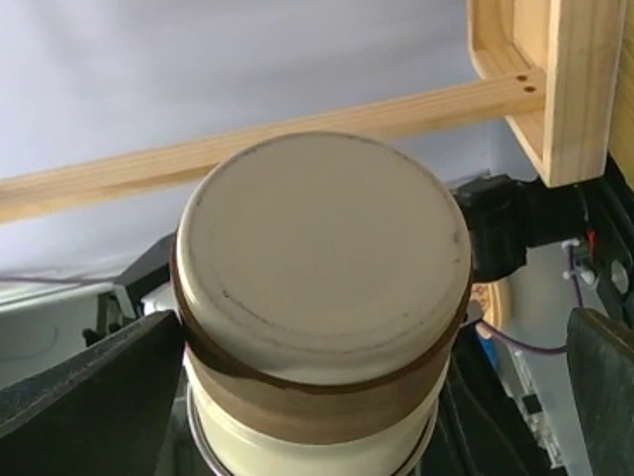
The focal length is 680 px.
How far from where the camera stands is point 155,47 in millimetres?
765

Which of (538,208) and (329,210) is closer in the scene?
(329,210)

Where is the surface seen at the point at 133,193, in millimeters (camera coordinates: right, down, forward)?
(-166, -41, 640)

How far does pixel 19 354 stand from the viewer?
3324 mm

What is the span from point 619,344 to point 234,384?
79 millimetres

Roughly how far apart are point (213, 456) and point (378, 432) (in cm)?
5.7

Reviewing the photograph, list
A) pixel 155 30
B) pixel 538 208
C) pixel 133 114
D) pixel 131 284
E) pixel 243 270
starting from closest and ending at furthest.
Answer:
pixel 243 270, pixel 131 284, pixel 538 208, pixel 155 30, pixel 133 114

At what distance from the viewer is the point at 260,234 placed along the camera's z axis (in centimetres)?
14.9

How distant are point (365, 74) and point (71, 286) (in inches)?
20.26

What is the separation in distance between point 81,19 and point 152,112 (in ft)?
0.439

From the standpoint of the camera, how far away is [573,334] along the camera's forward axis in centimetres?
13.8

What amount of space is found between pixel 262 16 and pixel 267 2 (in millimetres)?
18

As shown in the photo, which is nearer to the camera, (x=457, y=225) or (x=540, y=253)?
(x=457, y=225)

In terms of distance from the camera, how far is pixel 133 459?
4.92 inches

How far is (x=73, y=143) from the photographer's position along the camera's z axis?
848mm

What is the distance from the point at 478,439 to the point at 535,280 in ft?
2.116

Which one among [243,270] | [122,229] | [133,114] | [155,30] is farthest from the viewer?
[122,229]

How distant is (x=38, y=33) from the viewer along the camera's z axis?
73.7cm

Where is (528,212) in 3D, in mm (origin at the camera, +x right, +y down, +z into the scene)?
(192, -23, 594)

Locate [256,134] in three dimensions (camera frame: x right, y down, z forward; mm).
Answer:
(-55, -97, 646)

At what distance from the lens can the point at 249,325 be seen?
0.138 meters

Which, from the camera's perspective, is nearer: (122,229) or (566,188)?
(566,188)

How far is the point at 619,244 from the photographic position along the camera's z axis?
557 mm
